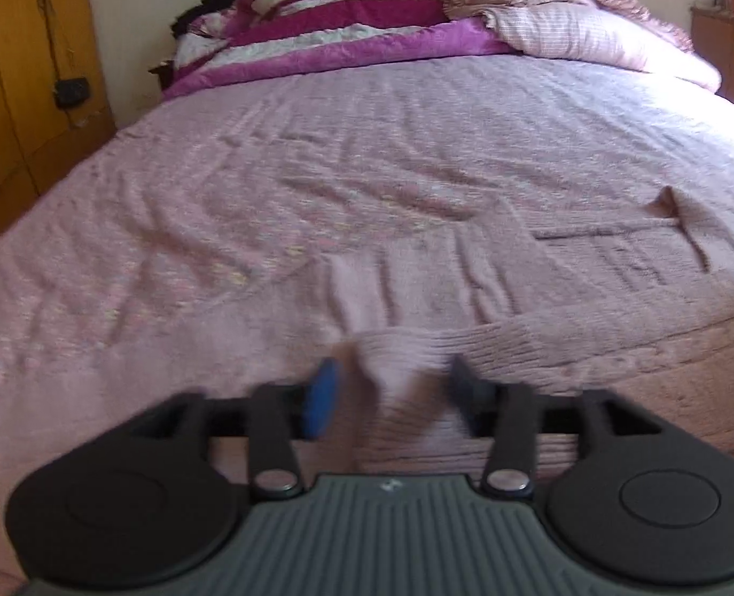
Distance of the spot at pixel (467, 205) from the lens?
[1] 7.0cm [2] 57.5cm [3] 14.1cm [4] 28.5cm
[4] 28.5cm
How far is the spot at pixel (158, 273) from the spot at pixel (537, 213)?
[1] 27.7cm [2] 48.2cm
[1] 27.7cm
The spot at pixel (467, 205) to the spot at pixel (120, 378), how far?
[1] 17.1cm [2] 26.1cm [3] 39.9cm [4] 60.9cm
[2] 26.1cm
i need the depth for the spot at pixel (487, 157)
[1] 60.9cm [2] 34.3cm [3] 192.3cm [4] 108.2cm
[2] 34.3cm
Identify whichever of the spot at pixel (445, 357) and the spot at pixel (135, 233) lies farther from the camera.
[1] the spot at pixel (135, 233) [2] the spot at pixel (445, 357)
[1] the spot at pixel (135, 233)
